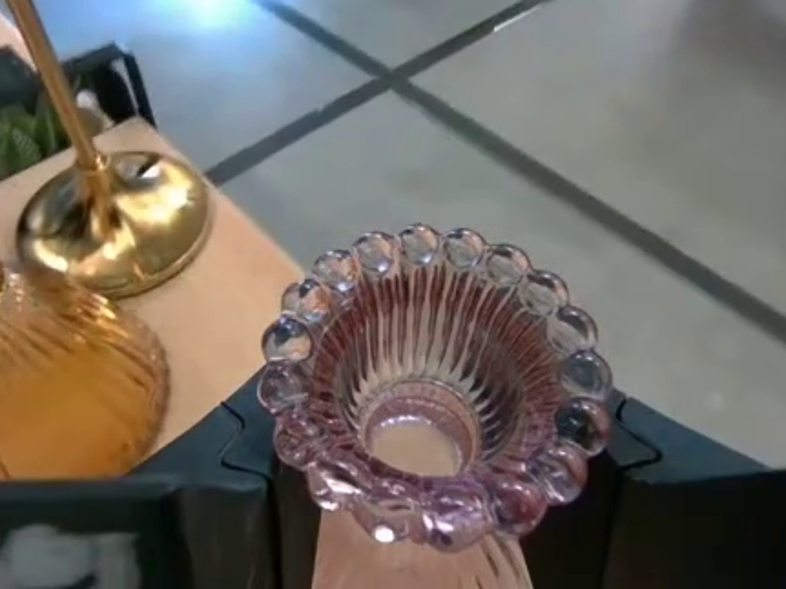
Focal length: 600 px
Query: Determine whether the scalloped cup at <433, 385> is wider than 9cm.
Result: nope
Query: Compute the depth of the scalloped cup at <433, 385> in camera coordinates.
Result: roughly 8.6cm
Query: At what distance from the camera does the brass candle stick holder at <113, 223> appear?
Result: roughly 19.5cm
